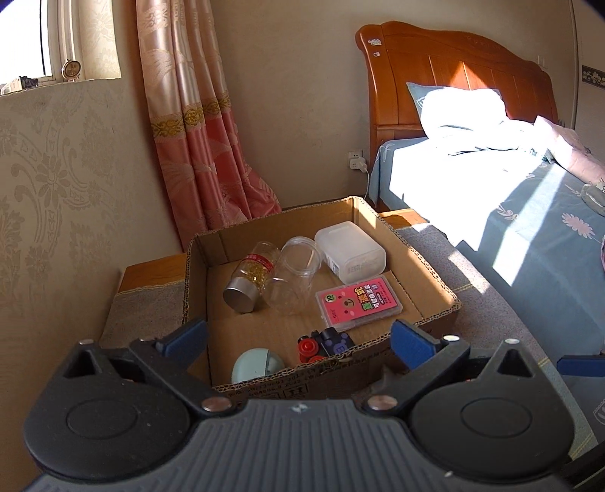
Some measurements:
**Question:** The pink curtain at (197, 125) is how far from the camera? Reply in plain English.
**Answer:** The camera sees the pink curtain at (197, 125) at a depth of 71.9 centimeters.

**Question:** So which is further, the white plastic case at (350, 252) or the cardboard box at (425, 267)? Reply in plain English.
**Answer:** Between the white plastic case at (350, 252) and the cardboard box at (425, 267), the greater distance from the camera belongs to the white plastic case.

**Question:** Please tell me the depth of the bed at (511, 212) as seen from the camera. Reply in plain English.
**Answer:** In this image, the depth of the bed at (511, 212) is roughly 67.8 centimeters.

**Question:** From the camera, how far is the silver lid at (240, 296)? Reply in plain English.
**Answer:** The silver lid at (240, 296) appears at a camera distance of 31.4 centimeters.

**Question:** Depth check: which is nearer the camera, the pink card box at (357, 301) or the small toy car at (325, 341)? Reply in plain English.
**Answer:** Between the pink card box at (357, 301) and the small toy car at (325, 341), the one that comes first in depth is the small toy car.

